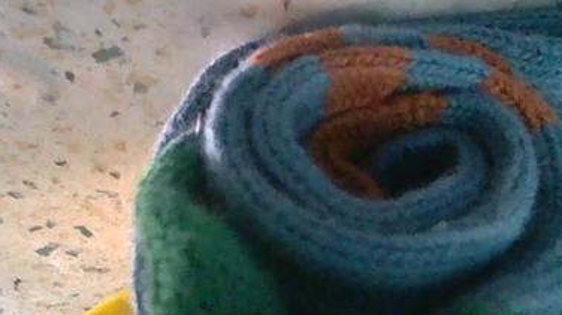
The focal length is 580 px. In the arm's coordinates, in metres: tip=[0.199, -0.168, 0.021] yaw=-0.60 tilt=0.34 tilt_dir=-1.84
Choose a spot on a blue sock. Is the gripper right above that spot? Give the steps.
Blue sock: pixel (377, 221)
Going straight down, the gripper lands at: (307, 201)
Error right in the image ≈ 0.006 m
Error up in the image ≈ 0.036 m, after correcting for the viewing angle (in raw pixels, the point is below the landing spot)
Image right, in the arm's axes = (cos(yaw), sin(yaw)) = (cos(-0.60), sin(-0.60)) = (0.825, -0.565)
Image up, in the arm's axes = (-sin(yaw), cos(yaw)) = (0.565, 0.825)
Move = error right × image right + error up × image up = 0.006 × (0.825, -0.565) + 0.036 × (0.565, 0.825) = (0.025, 0.026) m
Goal = tip + move = (0.199, -0.168) + (0.025, 0.026) = (0.224, -0.142) m
Length of the move = √(0.025² + 0.026²) = 0.036 m
Lined up (within 0.02 m)? 0.036 ≥ 0.02, so no
